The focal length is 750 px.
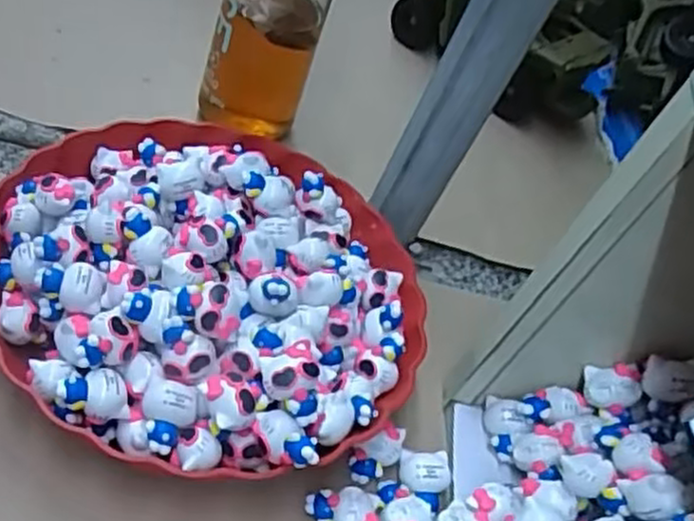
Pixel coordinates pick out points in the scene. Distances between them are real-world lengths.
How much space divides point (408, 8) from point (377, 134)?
121 mm

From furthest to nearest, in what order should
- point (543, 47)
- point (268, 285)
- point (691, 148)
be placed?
point (543, 47)
point (268, 285)
point (691, 148)

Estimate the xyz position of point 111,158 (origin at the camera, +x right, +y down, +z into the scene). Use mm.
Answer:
(-144, -63, 445)

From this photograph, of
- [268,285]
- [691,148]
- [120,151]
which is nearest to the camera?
[691,148]

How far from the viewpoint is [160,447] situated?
32.4cm

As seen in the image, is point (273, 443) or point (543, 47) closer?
point (273, 443)

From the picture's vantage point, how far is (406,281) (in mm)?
450

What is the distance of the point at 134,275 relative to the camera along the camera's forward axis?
1.175 feet

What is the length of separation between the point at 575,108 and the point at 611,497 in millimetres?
399

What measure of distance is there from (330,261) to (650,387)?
0.556 feet

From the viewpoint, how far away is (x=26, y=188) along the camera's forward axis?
387mm

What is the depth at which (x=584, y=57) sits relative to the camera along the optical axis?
26.12 inches

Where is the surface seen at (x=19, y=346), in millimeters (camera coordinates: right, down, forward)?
(-167, 44, 359)

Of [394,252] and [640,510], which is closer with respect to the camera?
[640,510]

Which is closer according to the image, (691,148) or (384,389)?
(691,148)

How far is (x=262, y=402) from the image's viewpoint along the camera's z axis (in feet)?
1.122

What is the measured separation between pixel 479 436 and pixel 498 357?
0.048m

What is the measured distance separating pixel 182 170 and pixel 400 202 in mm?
141

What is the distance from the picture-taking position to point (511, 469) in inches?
16.54

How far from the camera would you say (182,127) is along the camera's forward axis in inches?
18.77

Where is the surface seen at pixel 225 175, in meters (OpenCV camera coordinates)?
(-0.073, -0.051, 0.446)

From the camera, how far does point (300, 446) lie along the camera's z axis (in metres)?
0.329

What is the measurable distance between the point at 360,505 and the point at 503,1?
0.832ft
